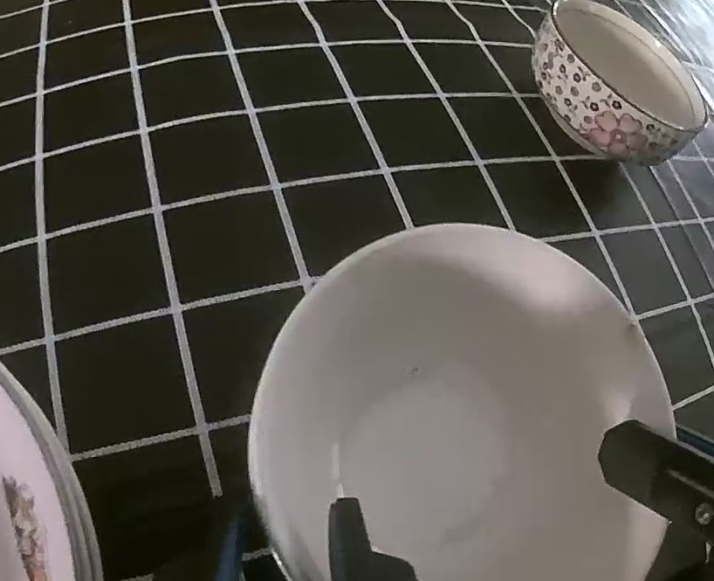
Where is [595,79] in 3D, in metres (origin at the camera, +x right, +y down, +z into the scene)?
(0.119, -0.106, 0.231)

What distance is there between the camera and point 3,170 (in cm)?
20.3

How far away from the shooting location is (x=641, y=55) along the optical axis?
280 mm

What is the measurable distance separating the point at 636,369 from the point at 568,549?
0.181 feet

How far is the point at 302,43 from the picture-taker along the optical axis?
0.274 meters

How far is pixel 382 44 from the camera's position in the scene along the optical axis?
28.7 centimetres

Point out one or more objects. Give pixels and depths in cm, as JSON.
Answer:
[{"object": "tabletop", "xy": [142, 134], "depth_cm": 22.5}, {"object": "white bowl", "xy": [457, 432], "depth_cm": 15.4}]

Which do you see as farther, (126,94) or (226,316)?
(126,94)

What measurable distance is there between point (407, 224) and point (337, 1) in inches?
6.74

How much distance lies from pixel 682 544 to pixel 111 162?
309 mm

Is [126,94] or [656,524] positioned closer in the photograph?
[656,524]

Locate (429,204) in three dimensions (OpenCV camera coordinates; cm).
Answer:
(3.3, -3.9, 23.8)

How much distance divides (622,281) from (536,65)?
0.409ft

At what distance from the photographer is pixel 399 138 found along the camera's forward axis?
254 mm

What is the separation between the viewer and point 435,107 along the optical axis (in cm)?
27.1

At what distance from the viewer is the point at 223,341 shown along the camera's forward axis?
18.9cm

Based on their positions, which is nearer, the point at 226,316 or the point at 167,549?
the point at 167,549

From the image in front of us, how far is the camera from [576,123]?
257 millimetres
